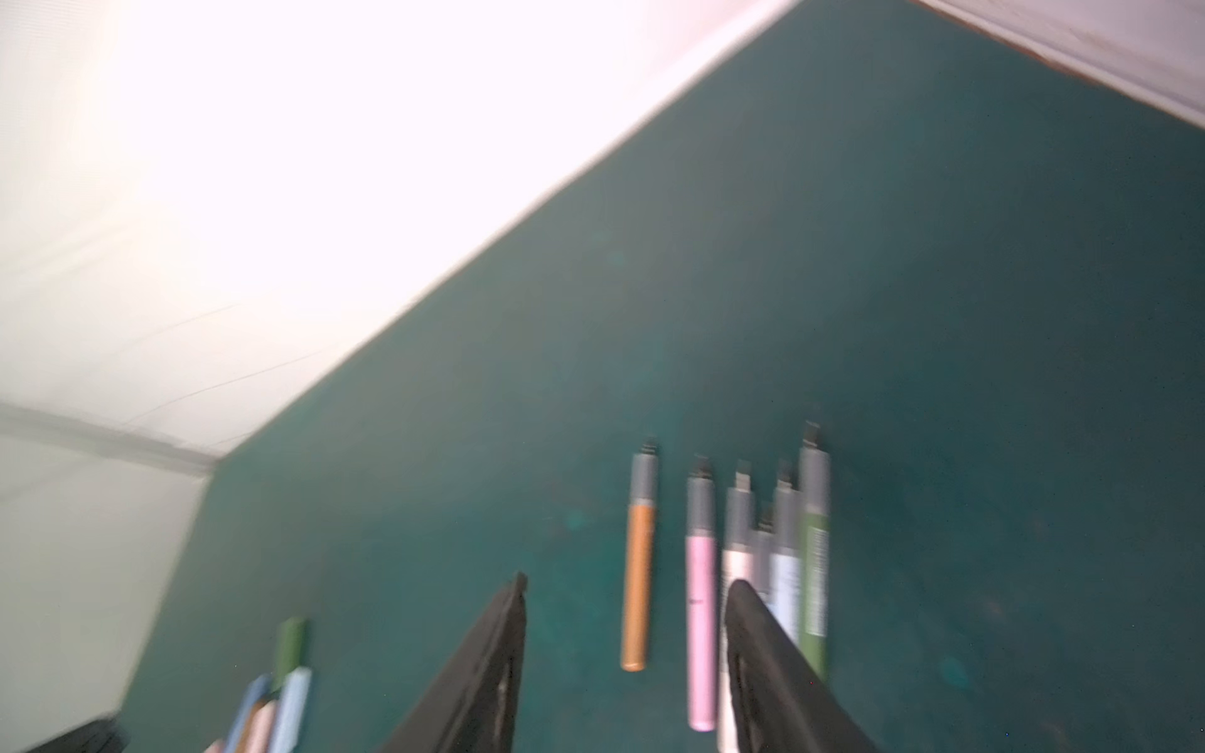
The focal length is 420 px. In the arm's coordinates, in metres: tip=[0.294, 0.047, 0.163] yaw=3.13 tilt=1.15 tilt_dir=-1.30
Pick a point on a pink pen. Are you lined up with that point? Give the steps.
Pink pen: at (700, 620)
Where the gripper would land if lowered vertically: (787, 637)
Error right in the picture ≈ -0.041 m
Error up in the picture ≈ 0.009 m
Picture right, in the arm's axes = (cos(yaw), sin(yaw)) = (cos(3.13), sin(3.13)) = (-1.000, 0.012)
Picture up, in the arm's axes = (-sin(yaw), cos(yaw)) = (-0.012, -1.000)
Move = error right × picture right + error up × picture up = -0.041 × (-1.000, 0.012) + 0.009 × (-0.012, -1.000) = (0.041, -0.009) m
Goal = tip + move = (0.294, 0.047) + (0.041, -0.009) = (0.335, 0.038) m
Length of the move = √(0.041² + (-0.009)²) = 0.042 m
Lined up (within 0.02 m)? 0.042 ≥ 0.02, so no
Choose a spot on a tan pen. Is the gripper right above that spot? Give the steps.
Tan pen: at (639, 554)
Where the gripper would land if lowered vertically: (787, 637)
Error right in the picture ≈ -0.074 m
Error up in the picture ≈ 0.042 m
Picture right, in the arm's axes = (cos(yaw), sin(yaw)) = (cos(3.13), sin(3.13)) = (-1.000, 0.012)
Picture up, in the arm's axes = (-sin(yaw), cos(yaw)) = (-0.012, -1.000)
Move = error right × picture right + error up × picture up = -0.074 × (-1.000, 0.012) + 0.042 × (-0.012, -1.000) = (0.073, -0.043) m
Goal = tip + move = (0.294, 0.047) + (0.073, -0.043) = (0.367, 0.004) m
Length of the move = √(0.073² + (-0.043)²) = 0.085 m
Lined up (within 0.02 m)? 0.085 ≥ 0.02, so no
